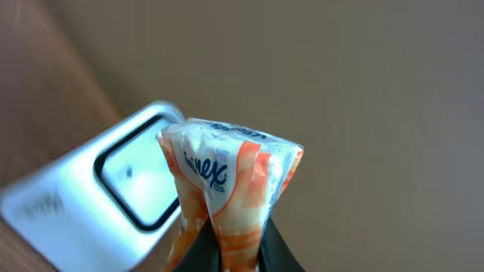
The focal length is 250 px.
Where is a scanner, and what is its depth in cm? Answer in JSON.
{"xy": [83, 204], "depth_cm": 15.6}
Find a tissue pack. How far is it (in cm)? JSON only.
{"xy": [226, 181], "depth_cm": 6.9}
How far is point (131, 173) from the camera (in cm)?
18.6
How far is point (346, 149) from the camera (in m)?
0.27
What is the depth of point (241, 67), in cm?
24.7
